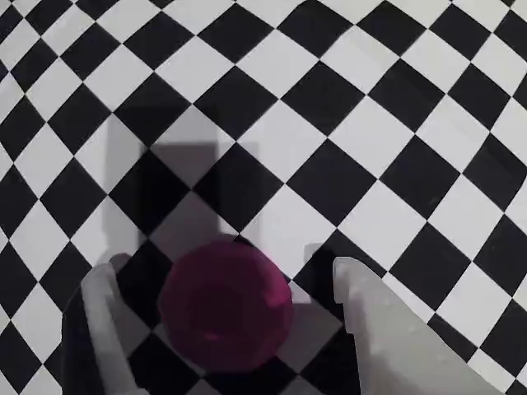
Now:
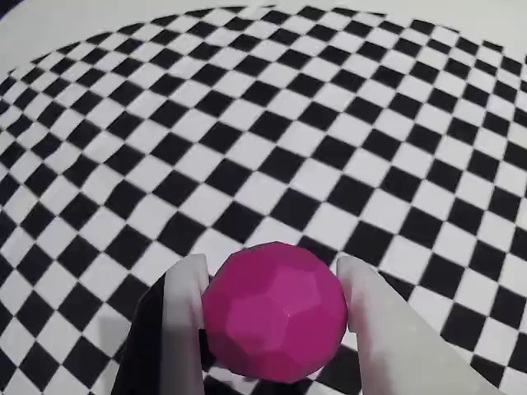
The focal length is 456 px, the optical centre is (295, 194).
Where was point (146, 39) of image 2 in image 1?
out of view
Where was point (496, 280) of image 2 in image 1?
out of view
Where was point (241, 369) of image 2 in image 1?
on the gripper
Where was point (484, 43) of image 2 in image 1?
out of view
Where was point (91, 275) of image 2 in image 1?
[173, 66]
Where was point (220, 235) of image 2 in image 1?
[367, 38]
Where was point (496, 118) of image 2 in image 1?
out of view
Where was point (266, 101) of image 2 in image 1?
out of view
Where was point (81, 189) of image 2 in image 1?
out of view
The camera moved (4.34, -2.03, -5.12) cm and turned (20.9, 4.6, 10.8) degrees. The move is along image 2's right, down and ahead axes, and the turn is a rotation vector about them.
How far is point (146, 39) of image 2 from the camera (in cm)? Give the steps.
Same point in image 1: out of view, so can't triangulate
Estimated depth ≈ 30.9 cm
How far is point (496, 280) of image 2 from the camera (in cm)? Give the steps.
Same point in image 1: out of view, so can't triangulate
Estimated depth ≈ 19.9 cm
